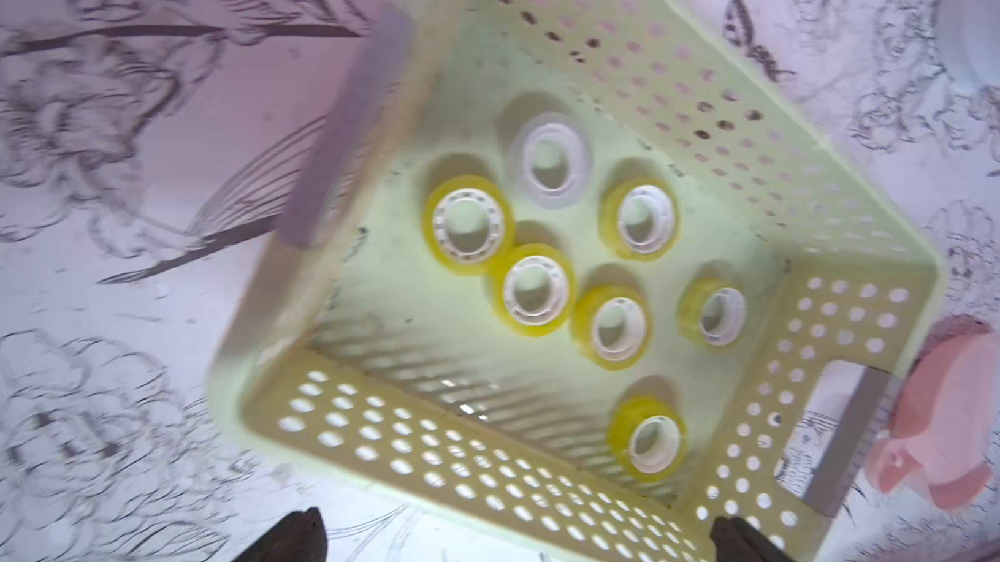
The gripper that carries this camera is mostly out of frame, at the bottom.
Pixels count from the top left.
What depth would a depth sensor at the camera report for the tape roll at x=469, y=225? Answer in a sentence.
Seen from the camera, the tape roll at x=469, y=225 lies at a depth of 8.9 inches.

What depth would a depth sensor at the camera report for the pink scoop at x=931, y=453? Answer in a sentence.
Seen from the camera, the pink scoop at x=931, y=453 lies at a depth of 13.7 inches.

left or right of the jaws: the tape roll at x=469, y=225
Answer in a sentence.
Aligning the TCP with the tape roll at x=469, y=225 requires a shift to the left.

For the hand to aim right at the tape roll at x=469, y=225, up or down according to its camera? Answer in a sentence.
As shown by the wrist cam, the gripper reaches the tape roll at x=469, y=225 in aim by moving up.

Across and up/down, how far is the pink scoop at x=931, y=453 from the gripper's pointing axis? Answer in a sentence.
To center the pink scoop at x=931, y=453 on the tool axis, the gripper moves 13.7 inches right and 6.9 inches down.

